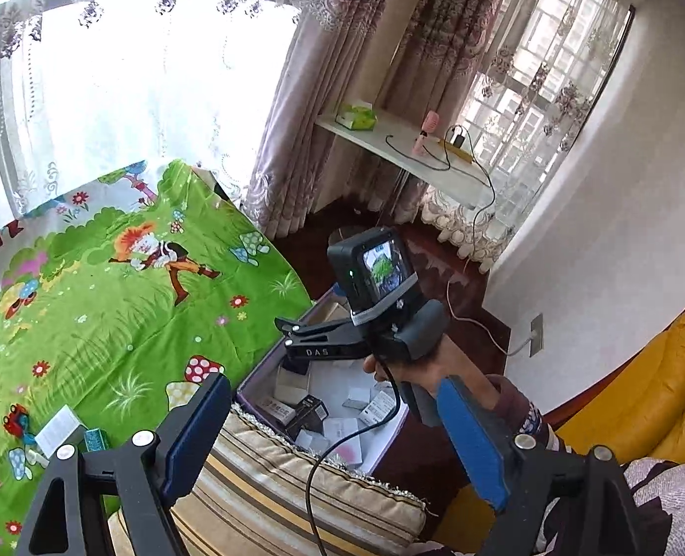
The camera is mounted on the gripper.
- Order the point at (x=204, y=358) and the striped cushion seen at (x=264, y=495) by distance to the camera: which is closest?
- the striped cushion seen at (x=264, y=495)
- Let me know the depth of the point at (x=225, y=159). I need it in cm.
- 111.6 cm
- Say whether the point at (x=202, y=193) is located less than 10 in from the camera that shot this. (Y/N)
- N
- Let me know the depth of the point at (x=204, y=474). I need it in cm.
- 26.8 cm
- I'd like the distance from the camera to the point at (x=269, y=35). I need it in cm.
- 76.1 cm
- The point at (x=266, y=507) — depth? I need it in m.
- 0.244 m
